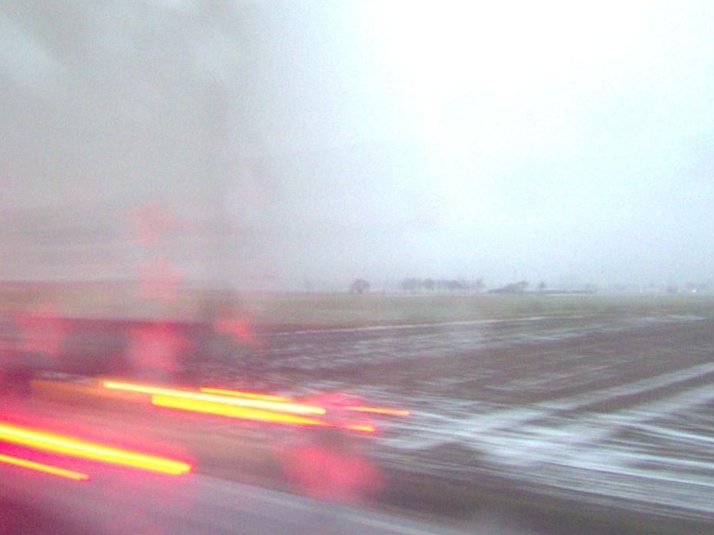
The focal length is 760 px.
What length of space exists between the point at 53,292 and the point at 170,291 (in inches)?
24.9

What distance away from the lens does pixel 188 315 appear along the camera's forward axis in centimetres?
256

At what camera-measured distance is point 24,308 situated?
9.42ft

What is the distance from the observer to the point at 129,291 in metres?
2.60

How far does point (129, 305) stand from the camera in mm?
2615

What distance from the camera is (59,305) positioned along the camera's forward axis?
2784 millimetres

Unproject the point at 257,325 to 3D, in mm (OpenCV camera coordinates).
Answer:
(-316, 179, 2399)

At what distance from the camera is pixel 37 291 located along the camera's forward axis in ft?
9.39

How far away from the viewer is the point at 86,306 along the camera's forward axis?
2723mm

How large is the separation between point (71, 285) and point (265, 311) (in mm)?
894

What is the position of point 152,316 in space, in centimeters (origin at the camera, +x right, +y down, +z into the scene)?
(-71, 17, 260)

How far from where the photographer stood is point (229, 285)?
2.41 m

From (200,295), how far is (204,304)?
319 millimetres

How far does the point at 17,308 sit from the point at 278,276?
1.25 meters

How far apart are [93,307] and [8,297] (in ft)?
1.70

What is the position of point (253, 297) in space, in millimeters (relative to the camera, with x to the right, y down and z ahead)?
(-324, 90, 2372)

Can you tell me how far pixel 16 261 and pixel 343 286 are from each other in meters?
1.54

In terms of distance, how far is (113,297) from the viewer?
2.74 meters
